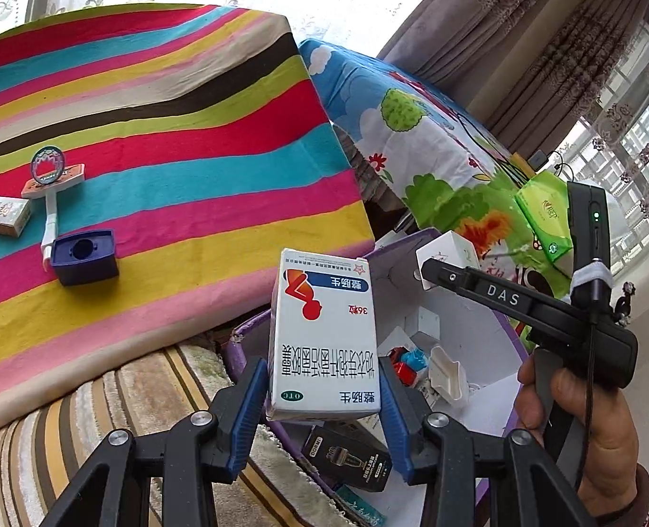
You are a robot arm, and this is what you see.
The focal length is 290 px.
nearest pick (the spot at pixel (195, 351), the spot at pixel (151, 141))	the spot at pixel (195, 351)
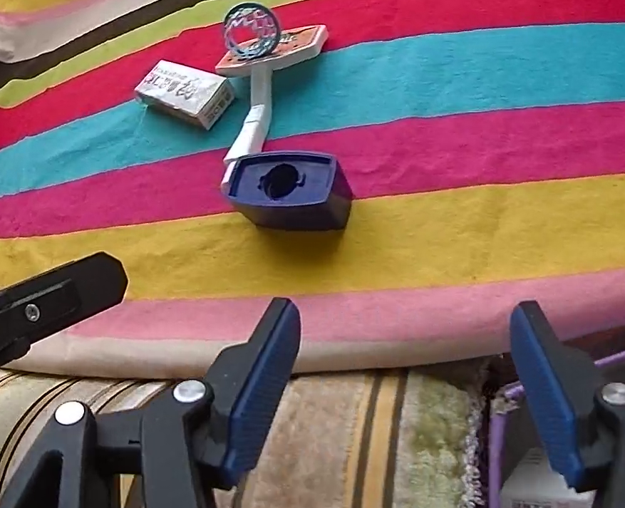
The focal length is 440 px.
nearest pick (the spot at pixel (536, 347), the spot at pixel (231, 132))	the spot at pixel (536, 347)
